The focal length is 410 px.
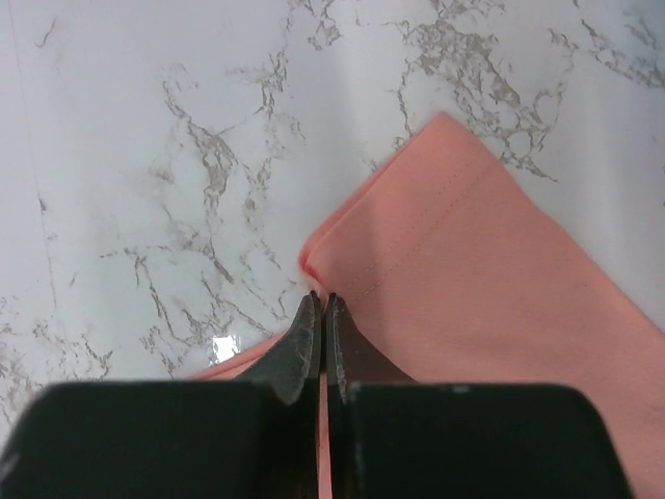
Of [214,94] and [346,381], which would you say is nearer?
[346,381]

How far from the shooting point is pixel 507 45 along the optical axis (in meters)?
0.151

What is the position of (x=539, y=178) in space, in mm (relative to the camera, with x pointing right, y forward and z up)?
(78, 151, 27)

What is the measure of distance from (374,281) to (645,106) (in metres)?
0.120

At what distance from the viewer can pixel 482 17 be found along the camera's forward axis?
0.151 meters

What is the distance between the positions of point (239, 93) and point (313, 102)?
2.9 centimetres

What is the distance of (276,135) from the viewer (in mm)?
154

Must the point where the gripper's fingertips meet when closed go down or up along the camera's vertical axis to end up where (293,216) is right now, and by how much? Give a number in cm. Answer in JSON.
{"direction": "up", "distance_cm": 3.4}

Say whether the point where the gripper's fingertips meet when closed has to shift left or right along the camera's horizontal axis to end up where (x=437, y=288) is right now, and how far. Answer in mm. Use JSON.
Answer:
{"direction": "right", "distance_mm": 42}

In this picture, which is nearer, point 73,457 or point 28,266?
point 73,457

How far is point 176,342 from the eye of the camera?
0.514 feet

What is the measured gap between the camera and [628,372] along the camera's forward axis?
0.149 m

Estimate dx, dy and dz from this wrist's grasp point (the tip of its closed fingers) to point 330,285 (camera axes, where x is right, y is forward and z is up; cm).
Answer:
(0.2, 0.5, 0.8)

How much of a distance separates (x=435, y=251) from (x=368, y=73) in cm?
7.2

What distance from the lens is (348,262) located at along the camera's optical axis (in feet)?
0.504

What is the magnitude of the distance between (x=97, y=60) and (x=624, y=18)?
20.1cm

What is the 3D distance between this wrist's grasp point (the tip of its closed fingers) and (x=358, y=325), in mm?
15

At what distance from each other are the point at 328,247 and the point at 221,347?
0.056m

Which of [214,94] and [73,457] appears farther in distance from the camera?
[214,94]

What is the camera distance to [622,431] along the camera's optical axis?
0.489ft

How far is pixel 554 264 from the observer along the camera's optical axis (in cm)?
15.0

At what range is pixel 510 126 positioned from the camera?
0.151 metres

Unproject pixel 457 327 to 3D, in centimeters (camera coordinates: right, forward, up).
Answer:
(4.8, 15.2, -2.9)

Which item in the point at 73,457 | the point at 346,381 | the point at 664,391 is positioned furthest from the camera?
the point at 664,391

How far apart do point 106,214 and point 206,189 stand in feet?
0.134

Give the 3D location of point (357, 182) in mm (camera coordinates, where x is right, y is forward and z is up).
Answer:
(10, 153, 26)

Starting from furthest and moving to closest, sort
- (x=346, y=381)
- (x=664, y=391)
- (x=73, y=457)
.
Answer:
(x=664, y=391) > (x=346, y=381) > (x=73, y=457)
